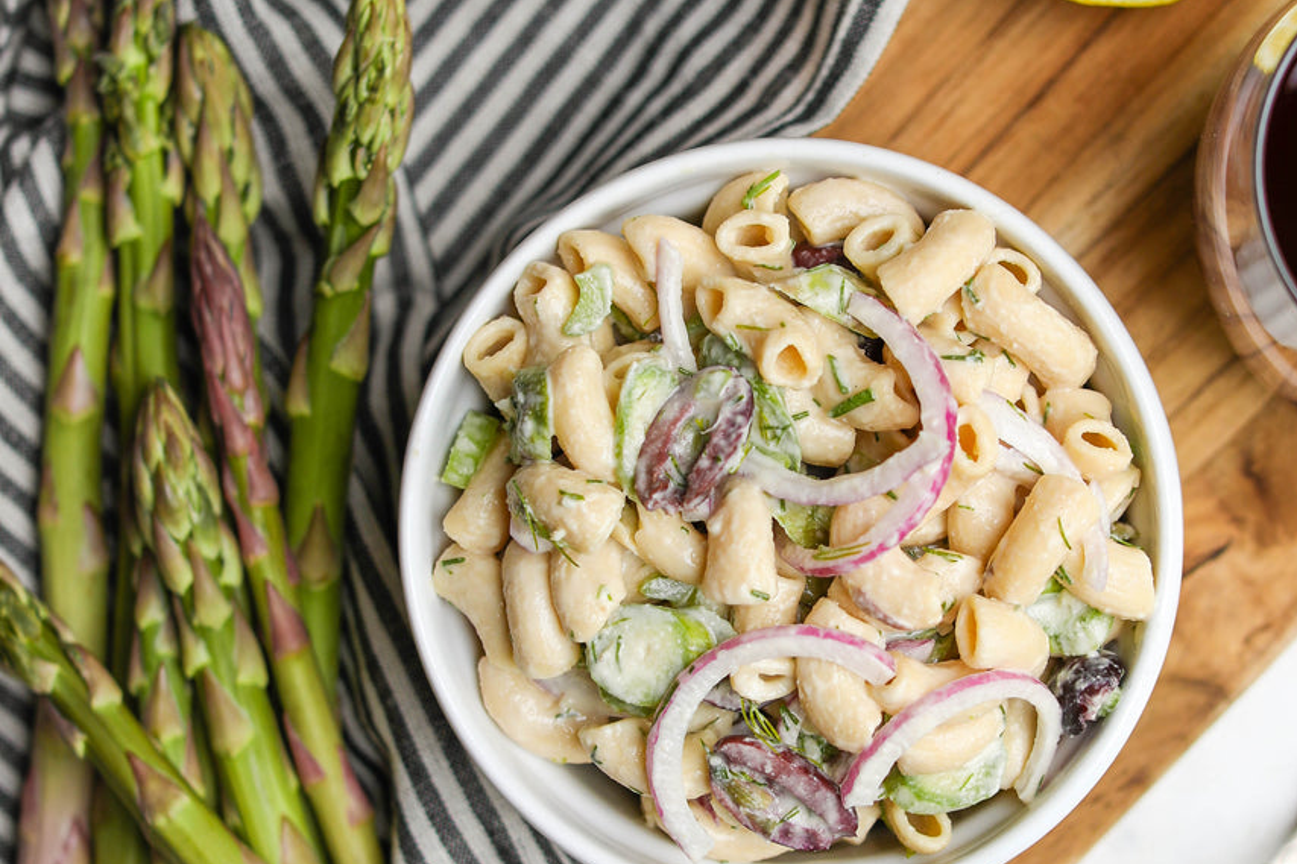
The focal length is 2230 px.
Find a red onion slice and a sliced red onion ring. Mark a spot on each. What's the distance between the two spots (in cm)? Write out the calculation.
Red onion slice: at (700, 691), depth: about 36.4 cm
Sliced red onion ring: at (889, 472), depth: about 36.1 cm
Offset in the image plane: about 4.7 cm
Depth offset = 36.4 - 36.1 = 0.3 cm
Distance = sqrt(offset in the image plane^2 + depth offset^2) = sqrt(4.7^2 + 0.3^2) = 4.7 cm
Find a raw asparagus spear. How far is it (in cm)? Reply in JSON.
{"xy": [132, 372], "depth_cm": 43.8}
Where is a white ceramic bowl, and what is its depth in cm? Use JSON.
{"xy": [611, 807], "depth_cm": 39.2}
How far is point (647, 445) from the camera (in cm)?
36.7
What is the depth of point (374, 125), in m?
0.417
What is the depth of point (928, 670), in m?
0.369
